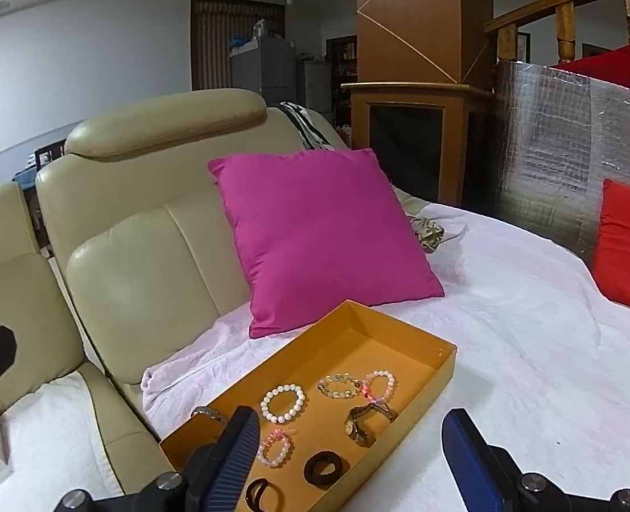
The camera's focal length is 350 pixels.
What is the depth value of the surface at 615,351? Report lengths in centimetres.
46.3 cm

Could you estimate how much farther the surface at 166,48 is from the camera than the surface at 494,186? Report lengths in centimetres.
232.9 cm

distance from camera to the surface at 565,211? Report lengths in centimetres.
96.9 cm

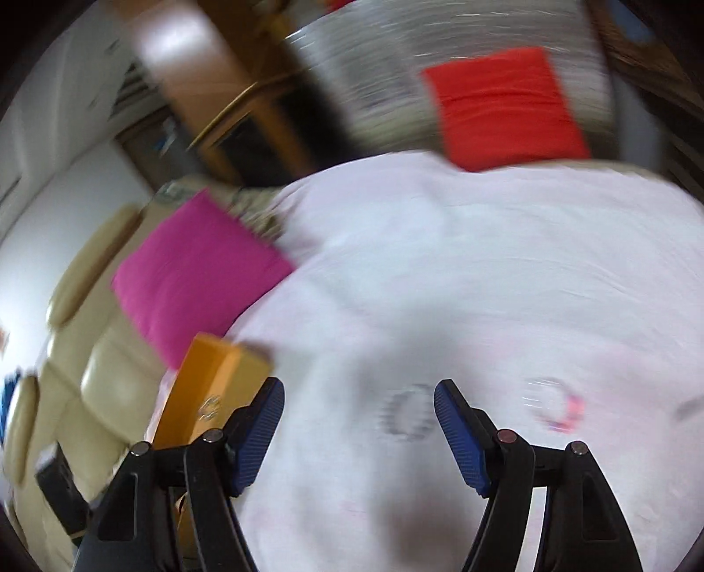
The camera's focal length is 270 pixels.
What is the depth value of the surface at 191,331? Report lengths in centimetres.
48.9 cm

distance from camera to the surface at 195,375? Report lengths in centimetres.
44.4 cm

